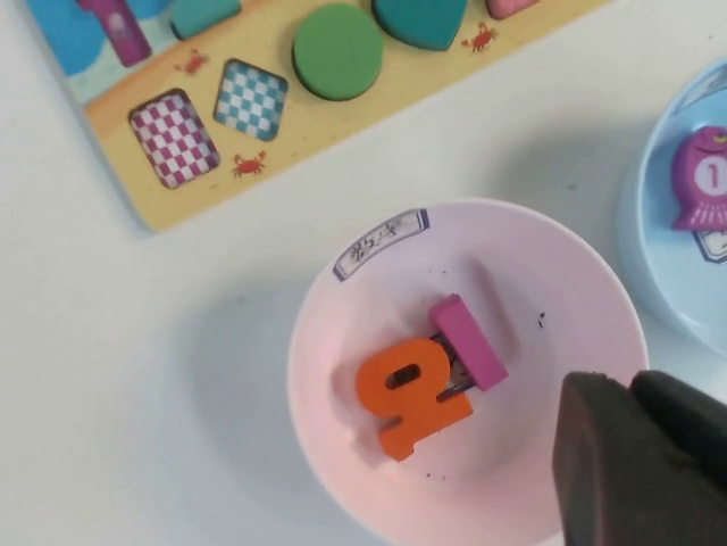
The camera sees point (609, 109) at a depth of 26.7 cm.
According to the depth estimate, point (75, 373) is 26.1 cm from the camera.
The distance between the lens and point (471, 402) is 25.6 cm.
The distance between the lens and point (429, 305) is 25.7 cm.
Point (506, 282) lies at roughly 25.2 cm from the camera.
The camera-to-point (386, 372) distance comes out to 24.9 cm.
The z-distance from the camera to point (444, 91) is 26.6 cm.
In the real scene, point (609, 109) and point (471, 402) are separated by 12.4 cm, point to point.
